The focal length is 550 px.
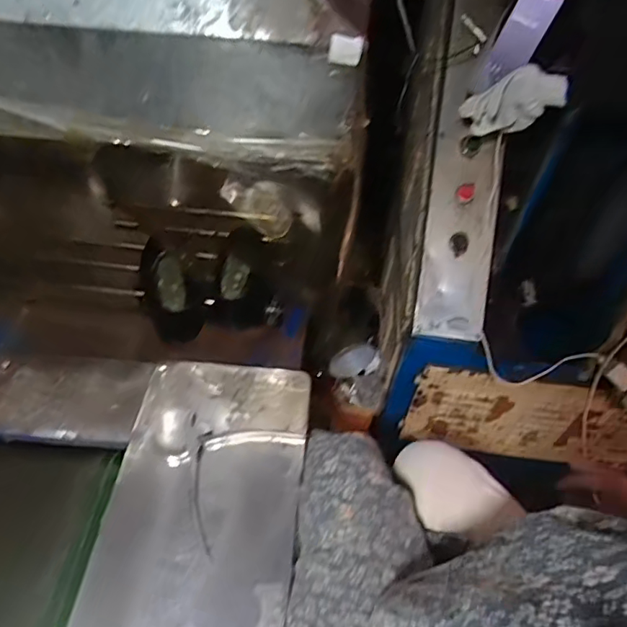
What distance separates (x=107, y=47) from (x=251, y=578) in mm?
582

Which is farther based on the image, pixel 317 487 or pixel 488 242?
pixel 488 242

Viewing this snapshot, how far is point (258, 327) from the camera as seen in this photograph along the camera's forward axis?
0.982 m

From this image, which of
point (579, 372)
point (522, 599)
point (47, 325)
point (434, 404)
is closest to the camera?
point (522, 599)

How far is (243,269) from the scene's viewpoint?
90.1 centimetres

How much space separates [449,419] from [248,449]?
644 mm

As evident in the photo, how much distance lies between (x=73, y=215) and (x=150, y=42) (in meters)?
0.584

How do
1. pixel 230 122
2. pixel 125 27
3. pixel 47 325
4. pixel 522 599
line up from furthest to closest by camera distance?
pixel 47 325 > pixel 230 122 > pixel 125 27 > pixel 522 599

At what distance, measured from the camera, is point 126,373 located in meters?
0.772

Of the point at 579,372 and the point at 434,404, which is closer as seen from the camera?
the point at 579,372

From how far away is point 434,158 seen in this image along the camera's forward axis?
100.5 cm

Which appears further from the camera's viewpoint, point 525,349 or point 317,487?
point 525,349

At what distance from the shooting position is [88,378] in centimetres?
78.0

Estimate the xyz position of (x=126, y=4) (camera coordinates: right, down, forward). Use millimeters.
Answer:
(-179, -296, 522)

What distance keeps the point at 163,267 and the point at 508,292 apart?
2.385 ft

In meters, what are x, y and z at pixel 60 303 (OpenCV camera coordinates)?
(-0.438, -0.017, 0.942)

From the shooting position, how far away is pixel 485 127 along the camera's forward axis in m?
0.912

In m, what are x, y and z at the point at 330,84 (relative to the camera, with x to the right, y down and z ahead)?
(0.018, -0.241, 0.573)

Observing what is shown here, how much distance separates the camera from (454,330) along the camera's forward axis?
1.032 metres

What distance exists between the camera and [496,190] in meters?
1.007

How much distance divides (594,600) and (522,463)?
1.152 metres

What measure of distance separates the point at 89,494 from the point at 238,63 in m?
0.582

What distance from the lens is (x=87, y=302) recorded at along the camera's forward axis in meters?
0.946
